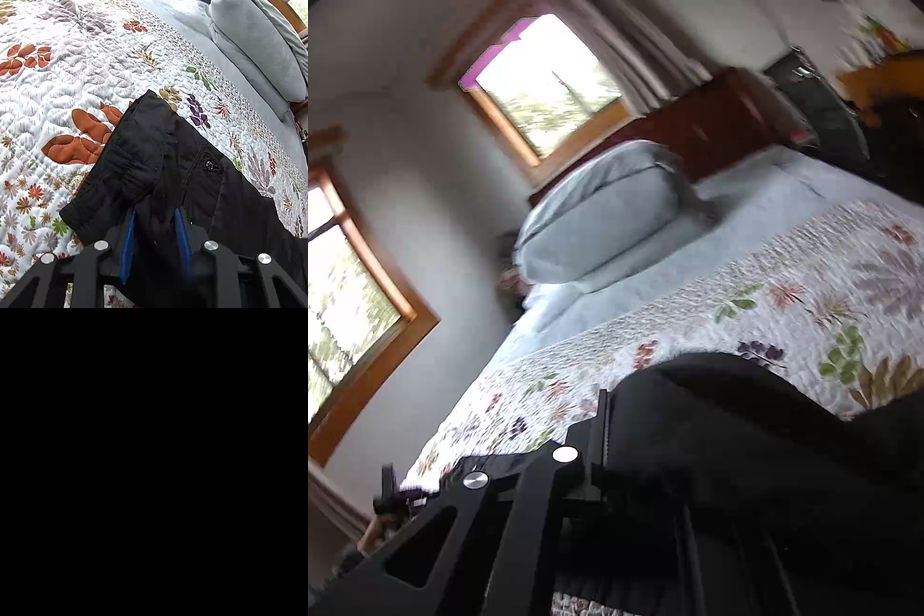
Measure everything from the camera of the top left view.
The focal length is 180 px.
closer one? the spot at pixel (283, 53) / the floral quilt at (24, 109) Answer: floral quilt at (24, 109)
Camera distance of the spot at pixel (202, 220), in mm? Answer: 175
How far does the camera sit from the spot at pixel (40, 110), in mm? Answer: 159
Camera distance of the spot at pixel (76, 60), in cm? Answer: 21.9
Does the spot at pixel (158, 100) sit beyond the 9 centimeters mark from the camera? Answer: Yes
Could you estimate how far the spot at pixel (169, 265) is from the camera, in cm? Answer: 13.7
